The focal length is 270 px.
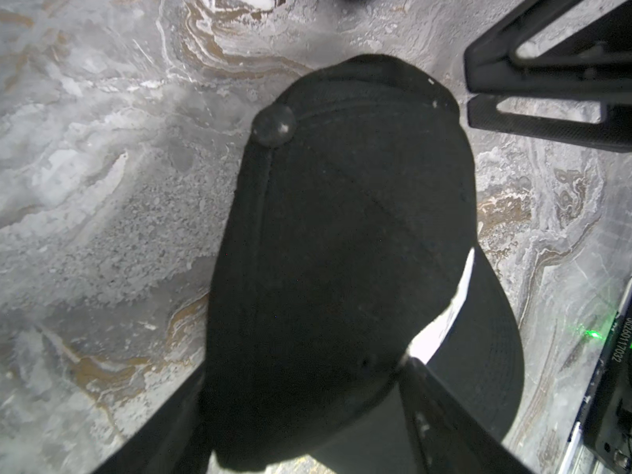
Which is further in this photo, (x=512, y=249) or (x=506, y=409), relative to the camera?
(x=512, y=249)

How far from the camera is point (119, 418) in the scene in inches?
4.88

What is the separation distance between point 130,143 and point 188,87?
0.04m

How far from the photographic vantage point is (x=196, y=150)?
0.427 feet

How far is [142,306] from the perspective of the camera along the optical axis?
125mm

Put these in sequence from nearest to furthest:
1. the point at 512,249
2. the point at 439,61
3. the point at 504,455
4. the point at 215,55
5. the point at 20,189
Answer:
the point at 504,455
the point at 20,189
the point at 215,55
the point at 439,61
the point at 512,249

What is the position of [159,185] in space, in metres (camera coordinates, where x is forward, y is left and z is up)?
(0.125, 0.075, 0.023)

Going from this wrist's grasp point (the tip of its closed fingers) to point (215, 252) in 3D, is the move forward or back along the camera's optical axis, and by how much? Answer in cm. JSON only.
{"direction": "forward", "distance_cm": 3.7}

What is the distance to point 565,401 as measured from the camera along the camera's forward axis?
24.0 cm

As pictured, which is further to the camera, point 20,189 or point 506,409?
point 506,409

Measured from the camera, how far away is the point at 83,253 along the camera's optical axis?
0.382ft

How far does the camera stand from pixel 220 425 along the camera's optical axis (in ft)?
0.28

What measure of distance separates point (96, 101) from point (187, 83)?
1.55 inches

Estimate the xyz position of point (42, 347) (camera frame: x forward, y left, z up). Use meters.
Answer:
(0.113, 0.116, -0.044)

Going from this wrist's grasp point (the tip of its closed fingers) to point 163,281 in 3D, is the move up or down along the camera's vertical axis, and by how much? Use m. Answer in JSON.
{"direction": "up", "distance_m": 0.026}

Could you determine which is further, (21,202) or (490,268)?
(490,268)

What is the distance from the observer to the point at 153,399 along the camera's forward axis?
0.13 meters

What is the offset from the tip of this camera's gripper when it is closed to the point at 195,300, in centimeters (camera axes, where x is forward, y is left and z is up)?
(3.5, 5.9, 1.7)

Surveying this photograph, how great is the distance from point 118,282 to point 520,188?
277 mm

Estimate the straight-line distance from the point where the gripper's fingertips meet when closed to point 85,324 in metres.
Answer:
0.10

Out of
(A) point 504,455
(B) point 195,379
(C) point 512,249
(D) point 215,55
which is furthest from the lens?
(C) point 512,249

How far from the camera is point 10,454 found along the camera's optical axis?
111 mm

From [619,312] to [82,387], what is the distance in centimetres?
43.0

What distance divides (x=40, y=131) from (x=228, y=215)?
8.3 cm

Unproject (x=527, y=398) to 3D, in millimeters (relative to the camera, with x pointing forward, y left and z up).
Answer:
(223, -171, -122)

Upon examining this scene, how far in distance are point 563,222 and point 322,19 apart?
0.25 metres

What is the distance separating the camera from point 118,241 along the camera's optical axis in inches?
4.75
